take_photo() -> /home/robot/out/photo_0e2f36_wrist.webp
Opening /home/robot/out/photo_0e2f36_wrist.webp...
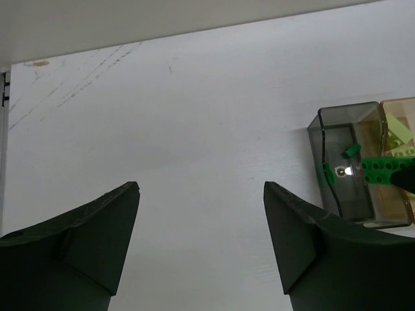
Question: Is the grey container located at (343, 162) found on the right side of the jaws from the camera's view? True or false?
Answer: True.

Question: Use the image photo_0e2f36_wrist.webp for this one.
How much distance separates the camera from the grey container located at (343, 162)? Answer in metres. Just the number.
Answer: 0.376

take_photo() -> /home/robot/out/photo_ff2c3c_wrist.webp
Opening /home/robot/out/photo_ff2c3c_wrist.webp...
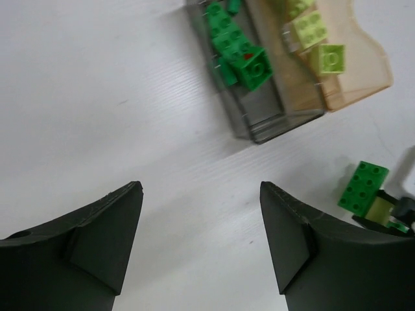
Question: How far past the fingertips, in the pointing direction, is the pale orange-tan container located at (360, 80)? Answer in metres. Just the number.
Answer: 0.195

